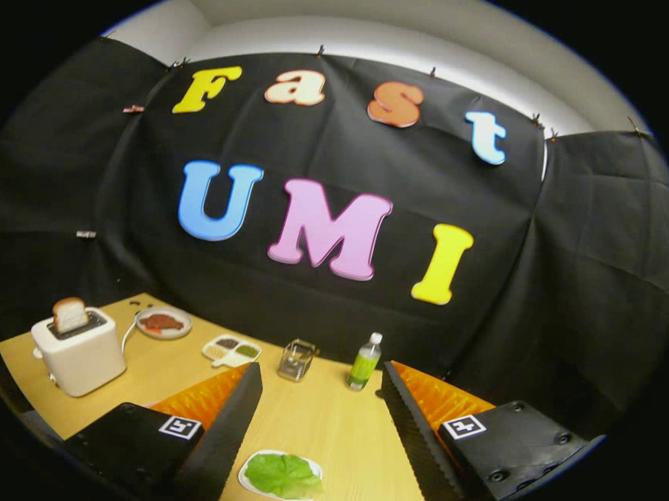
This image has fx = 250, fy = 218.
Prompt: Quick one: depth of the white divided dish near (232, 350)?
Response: It's roughly 0.653 meters from the lens.

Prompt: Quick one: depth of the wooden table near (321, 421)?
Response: It's roughly 0.443 meters from the lens.

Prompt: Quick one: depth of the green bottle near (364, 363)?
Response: It's roughly 0.598 meters from the lens.

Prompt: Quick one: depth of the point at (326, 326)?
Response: It's roughly 0.832 meters from the lens.

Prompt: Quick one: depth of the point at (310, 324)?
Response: It's roughly 0.833 meters from the lens.

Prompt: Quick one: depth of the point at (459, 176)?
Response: It's roughly 0.775 meters from the lens.

